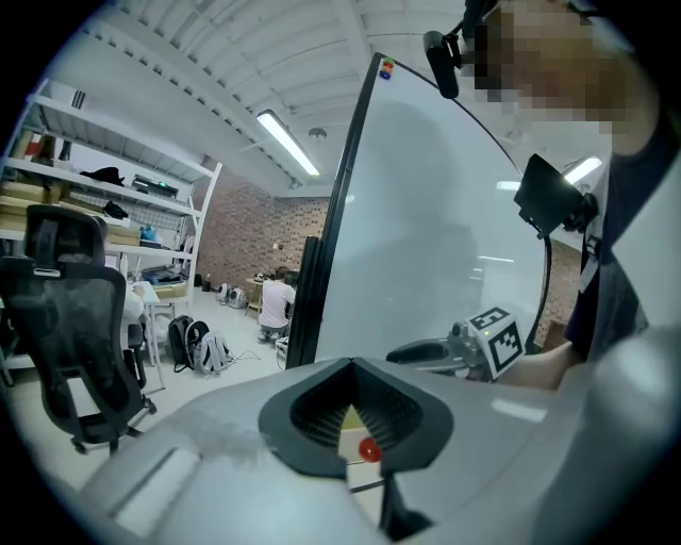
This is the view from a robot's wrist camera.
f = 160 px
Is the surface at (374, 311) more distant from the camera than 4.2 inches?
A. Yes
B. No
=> A
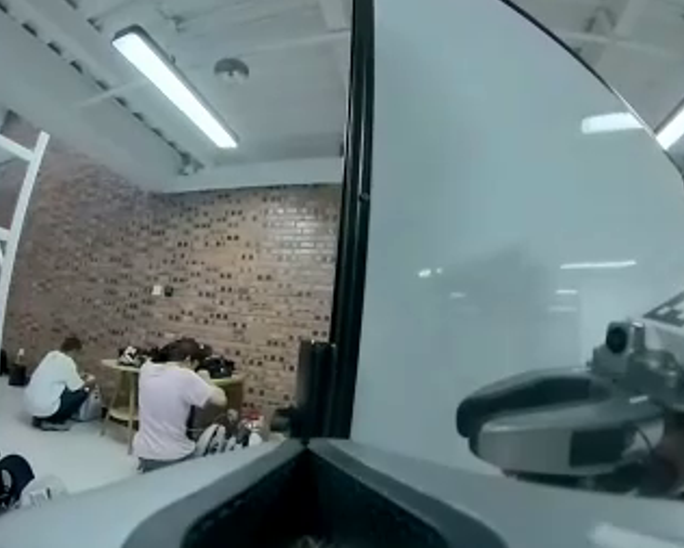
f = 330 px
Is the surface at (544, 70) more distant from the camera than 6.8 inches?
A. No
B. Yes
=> B
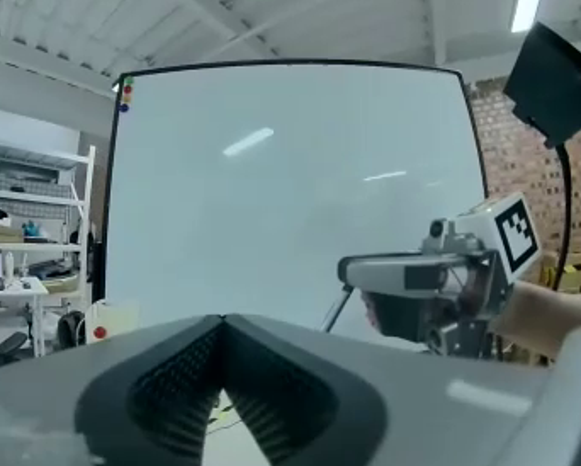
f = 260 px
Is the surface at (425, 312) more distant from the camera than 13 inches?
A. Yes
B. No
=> B
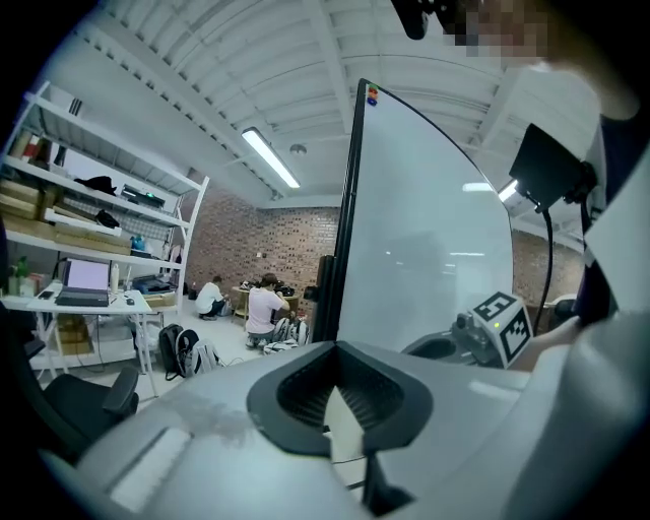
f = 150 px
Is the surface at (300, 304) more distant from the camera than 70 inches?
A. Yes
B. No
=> A
